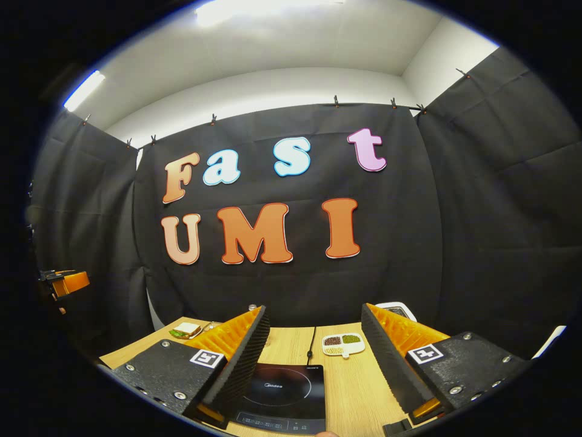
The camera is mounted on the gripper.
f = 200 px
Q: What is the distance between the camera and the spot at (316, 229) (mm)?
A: About 897mm
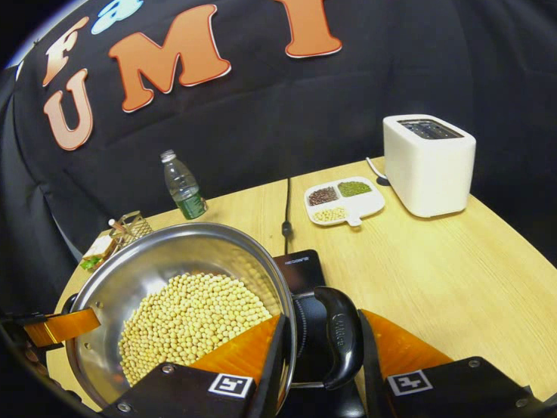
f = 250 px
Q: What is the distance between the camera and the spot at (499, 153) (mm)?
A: About 542mm
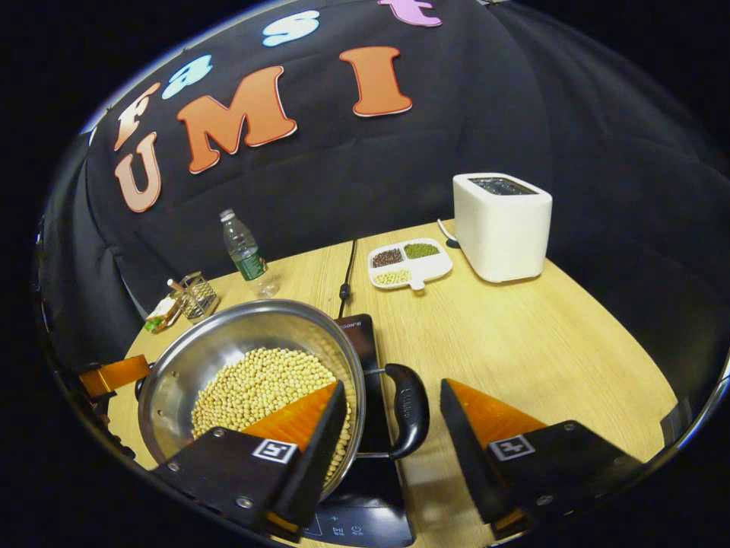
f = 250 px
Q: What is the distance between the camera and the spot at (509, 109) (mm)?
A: About 478mm
